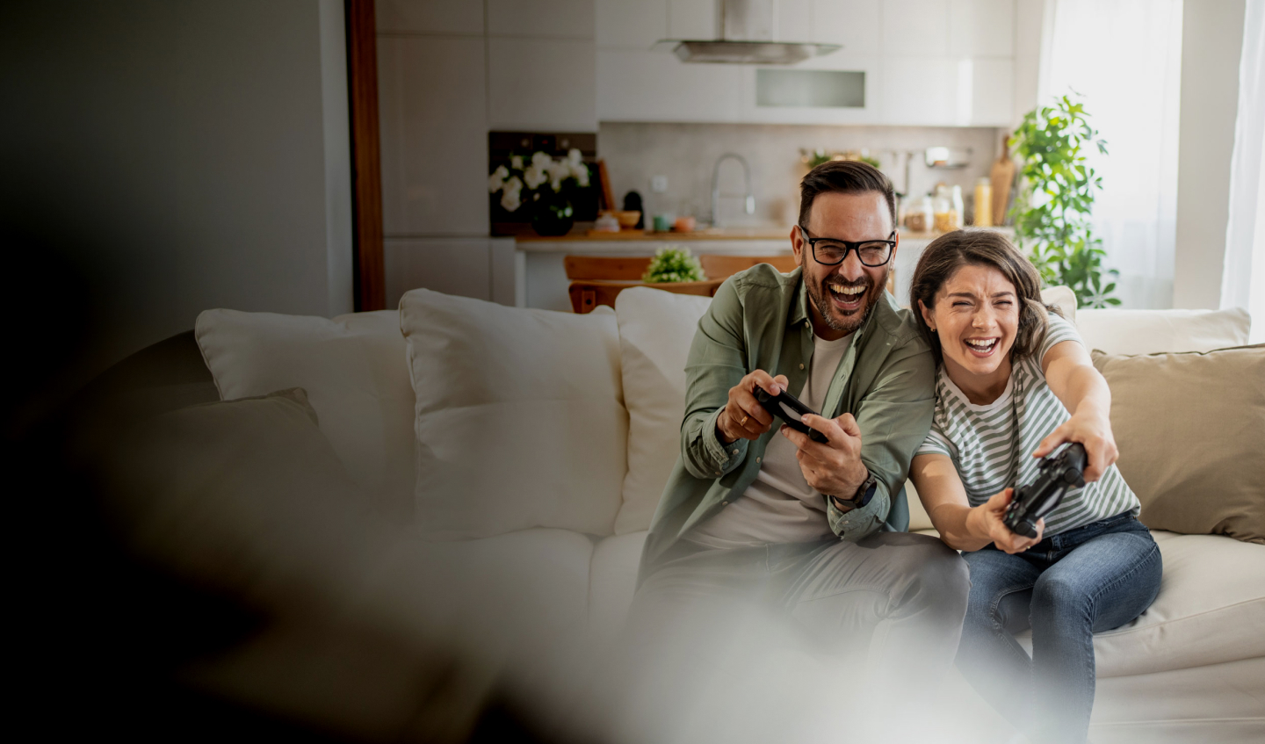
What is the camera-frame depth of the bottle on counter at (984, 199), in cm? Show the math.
Edges: (982, 177), (982, 226)
Real size parallel to the image plane ≈ 26.6 cm
Apparent size = 226 - 177 = 49 px
Focal length ≈ 840 px
Depth = focal length × real size / apparent size = 840 × 26.6 / 49 = 456.0 cm
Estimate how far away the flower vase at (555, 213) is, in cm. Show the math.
Edges: (531, 221), (573, 221)
Real size parallel to the image plane ≈ 20.2 cm
Apparent size = 573 - 531 = 42 px
Depth = focal length × real size / apparent size = 840 × 20.2 / 42 = 404.0 cm
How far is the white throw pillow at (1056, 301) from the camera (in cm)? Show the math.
Edges: (1040, 291), (1075, 315)
Real size parallel to the image plane ≈ 8.5 cm
Apparent size = √((1075 - 1040)² + (315 - 291)²) = 42 px
Depth = focal length × real size / apparent size = 840 × 8.5 / 42 = 170.0 cm
